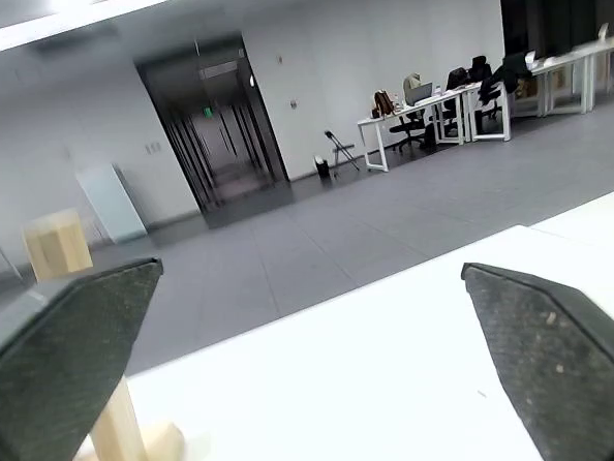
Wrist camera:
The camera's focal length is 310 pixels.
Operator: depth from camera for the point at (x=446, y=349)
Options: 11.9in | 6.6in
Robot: 11.9in
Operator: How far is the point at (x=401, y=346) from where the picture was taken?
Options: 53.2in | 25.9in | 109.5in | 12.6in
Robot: 12.6in
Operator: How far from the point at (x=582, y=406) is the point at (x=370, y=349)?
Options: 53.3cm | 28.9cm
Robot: 28.9cm
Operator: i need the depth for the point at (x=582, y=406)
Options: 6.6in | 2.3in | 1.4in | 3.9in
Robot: 2.3in
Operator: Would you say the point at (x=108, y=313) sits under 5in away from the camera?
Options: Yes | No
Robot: Yes
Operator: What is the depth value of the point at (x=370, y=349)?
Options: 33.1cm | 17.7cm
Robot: 33.1cm
